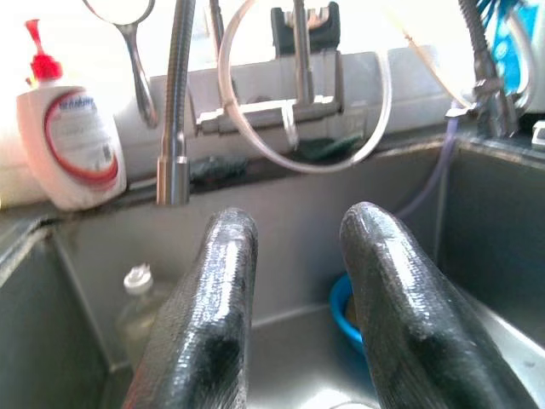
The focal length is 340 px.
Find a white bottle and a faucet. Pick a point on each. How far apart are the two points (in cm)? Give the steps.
White bottle: at (69, 135), depth ≈ 34.2 cm
Faucet: at (173, 162), depth ≈ 24.0 cm
Gap across the image ≈ 14.3 cm
Depth gap = 34.2 - 24.0 = 10.2 cm
Distance = sqrt(gap across the image^2 + depth gap^2) = sqrt(14.3^2 + 10.2^2) = 17.6 cm
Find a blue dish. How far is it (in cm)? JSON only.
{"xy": [341, 291], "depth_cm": 46.3}
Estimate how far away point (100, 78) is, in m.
0.392
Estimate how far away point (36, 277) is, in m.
0.311
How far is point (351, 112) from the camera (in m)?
0.446
